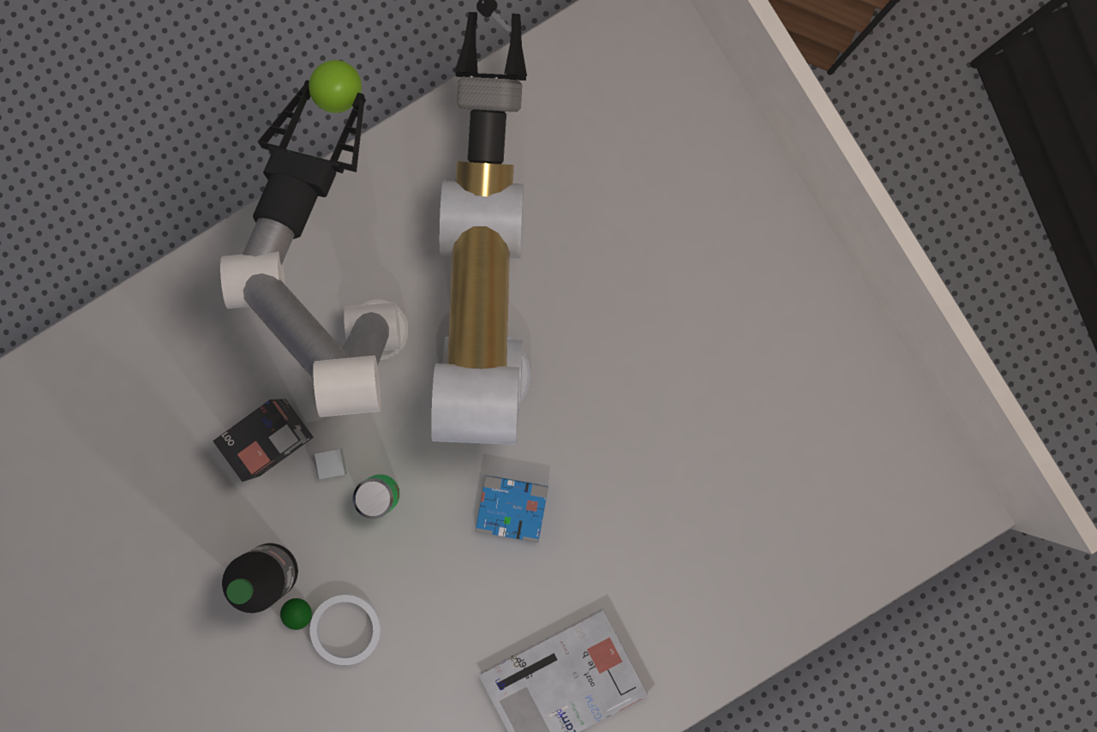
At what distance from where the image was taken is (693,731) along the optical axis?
3642 millimetres

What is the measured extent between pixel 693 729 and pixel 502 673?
0.774 metres

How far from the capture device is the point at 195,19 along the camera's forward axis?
143.78 inches

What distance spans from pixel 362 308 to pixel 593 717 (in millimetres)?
634

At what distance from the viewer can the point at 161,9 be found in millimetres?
3652

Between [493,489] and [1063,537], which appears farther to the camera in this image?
[493,489]

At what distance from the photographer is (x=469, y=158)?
8.903 ft

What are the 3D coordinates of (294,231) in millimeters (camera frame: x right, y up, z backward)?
(-300, 159, -2592)

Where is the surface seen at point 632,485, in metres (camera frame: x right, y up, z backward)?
(0.115, -0.163, -2.986)

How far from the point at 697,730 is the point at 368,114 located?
116.0cm

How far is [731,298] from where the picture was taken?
9.803 feet

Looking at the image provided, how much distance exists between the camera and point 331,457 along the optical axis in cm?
295.1

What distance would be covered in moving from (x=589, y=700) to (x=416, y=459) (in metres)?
0.401

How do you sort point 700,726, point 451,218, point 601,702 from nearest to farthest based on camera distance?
point 451,218
point 601,702
point 700,726

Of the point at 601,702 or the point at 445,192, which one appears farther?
the point at 601,702

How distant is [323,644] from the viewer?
2.983 m

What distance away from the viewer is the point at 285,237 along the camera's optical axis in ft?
8.487
